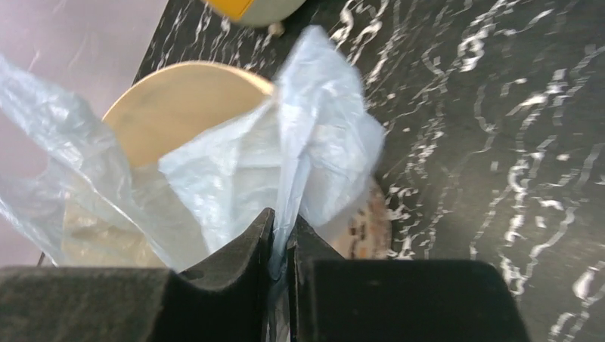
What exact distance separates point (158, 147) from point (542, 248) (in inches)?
15.04

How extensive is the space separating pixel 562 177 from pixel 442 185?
109 mm

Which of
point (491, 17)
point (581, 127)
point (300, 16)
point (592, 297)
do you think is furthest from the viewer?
point (300, 16)

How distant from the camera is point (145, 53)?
2.139 ft

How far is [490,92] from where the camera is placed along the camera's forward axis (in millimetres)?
365

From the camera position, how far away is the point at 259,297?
102 mm

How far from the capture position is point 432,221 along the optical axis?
0.370 metres

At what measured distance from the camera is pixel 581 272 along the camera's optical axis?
12.06 inches

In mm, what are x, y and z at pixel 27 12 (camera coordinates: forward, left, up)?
(527, 450, 260)

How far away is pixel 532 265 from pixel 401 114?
0.692 feet

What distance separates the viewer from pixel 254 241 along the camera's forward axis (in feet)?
0.327

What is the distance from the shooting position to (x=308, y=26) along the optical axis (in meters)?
0.485

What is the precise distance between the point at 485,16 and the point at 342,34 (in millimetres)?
174

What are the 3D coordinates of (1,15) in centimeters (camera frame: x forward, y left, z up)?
(50.6, 47.3, 24.4)

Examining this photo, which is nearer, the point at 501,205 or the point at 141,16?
the point at 501,205

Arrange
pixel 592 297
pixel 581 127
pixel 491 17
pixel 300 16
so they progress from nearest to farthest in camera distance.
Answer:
pixel 592 297, pixel 581 127, pixel 491 17, pixel 300 16

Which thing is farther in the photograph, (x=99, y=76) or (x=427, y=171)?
(x=99, y=76)

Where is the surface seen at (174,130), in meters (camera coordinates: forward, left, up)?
(0.291, 0.115, 0.036)

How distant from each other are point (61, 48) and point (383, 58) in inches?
22.39

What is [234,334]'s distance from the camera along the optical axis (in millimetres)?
63

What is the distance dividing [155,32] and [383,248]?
602 millimetres

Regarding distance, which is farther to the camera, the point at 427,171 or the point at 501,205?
the point at 427,171

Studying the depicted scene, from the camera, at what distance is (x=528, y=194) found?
33.5cm
